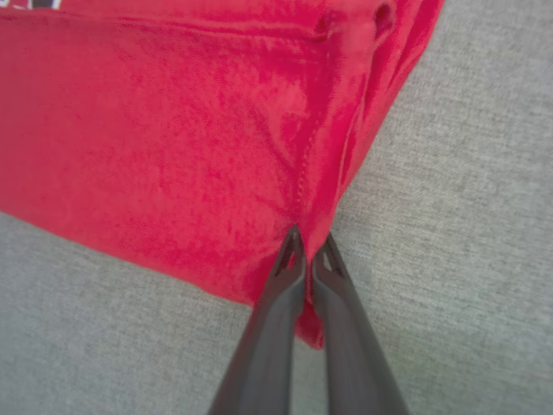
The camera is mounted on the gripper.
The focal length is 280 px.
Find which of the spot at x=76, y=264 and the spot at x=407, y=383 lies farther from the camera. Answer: My answer is the spot at x=76, y=264.
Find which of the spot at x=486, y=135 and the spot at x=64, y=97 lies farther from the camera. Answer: My answer is the spot at x=64, y=97.
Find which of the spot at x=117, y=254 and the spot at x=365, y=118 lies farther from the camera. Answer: My answer is the spot at x=117, y=254.
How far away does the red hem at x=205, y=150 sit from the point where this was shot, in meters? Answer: 0.106 m from the camera.
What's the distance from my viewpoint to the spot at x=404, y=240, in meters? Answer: Maybe 0.095 m.
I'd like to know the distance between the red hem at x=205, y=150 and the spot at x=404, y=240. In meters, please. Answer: My estimate is 0.077 m.
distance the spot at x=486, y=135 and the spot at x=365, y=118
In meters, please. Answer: Approximately 0.041 m.
